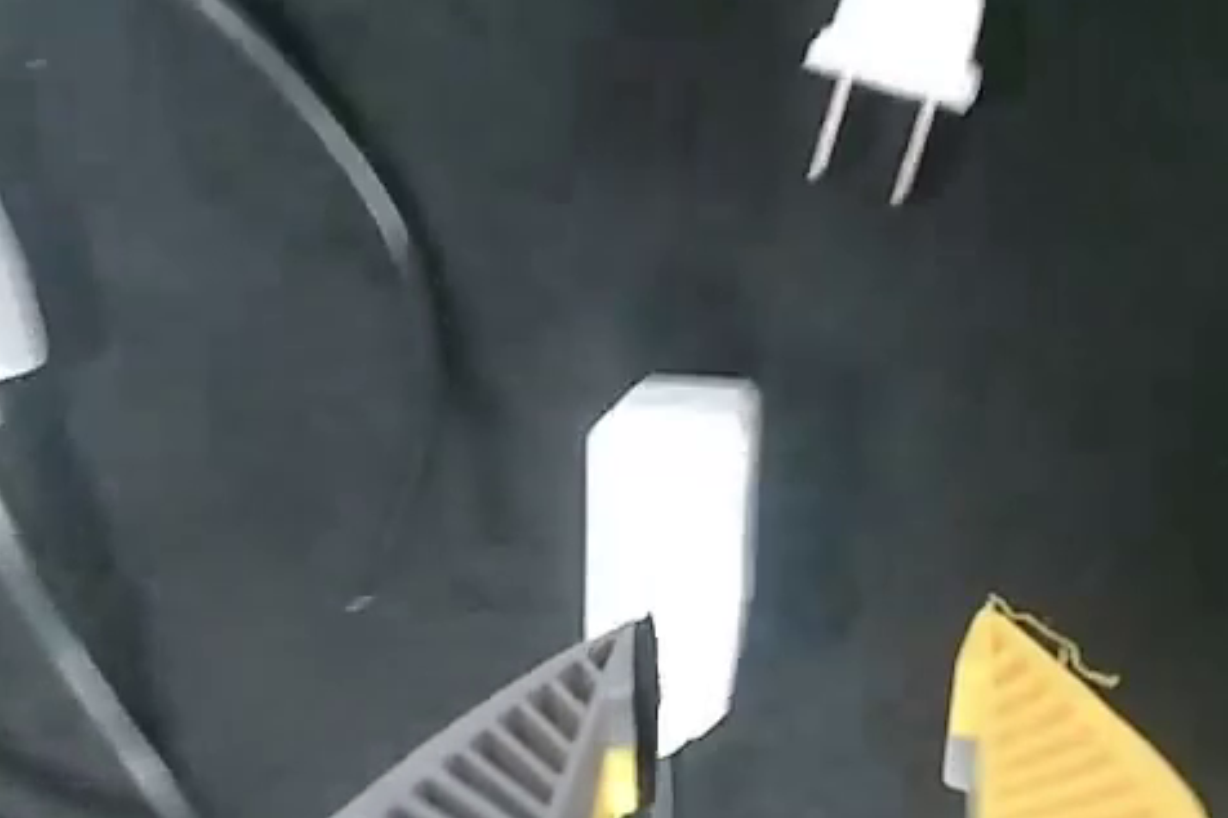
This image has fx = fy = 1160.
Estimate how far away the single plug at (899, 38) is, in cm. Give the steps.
Real span ≈ 2.4 cm
Edges: (820, 35), (977, 41)
Span in pixels = √((977 - 820)² + (41 - 35)²) = 157 px
Depth = focal length × real span / span in pixels = 1160 × 2.4 / 157 = 17.7 cm
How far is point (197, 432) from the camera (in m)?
0.218
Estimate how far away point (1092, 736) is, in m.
0.111
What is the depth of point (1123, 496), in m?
0.194
